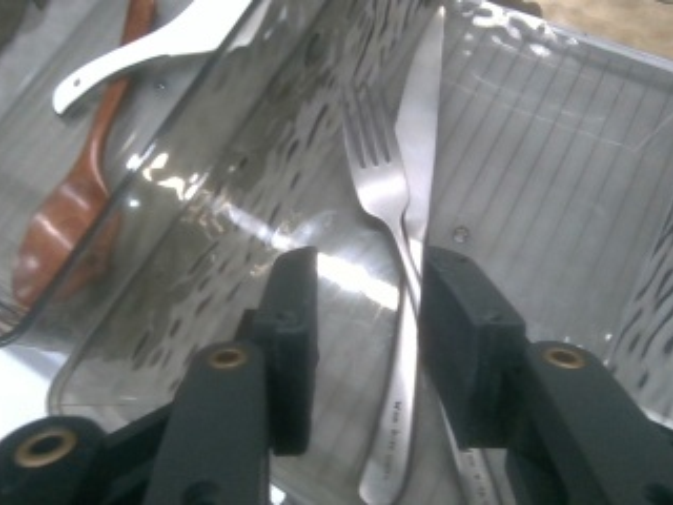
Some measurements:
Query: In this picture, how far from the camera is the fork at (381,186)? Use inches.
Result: 8.4
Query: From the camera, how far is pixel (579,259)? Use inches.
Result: 7.9
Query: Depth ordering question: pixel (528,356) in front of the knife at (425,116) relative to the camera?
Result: yes
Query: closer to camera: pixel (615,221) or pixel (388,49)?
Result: pixel (615,221)
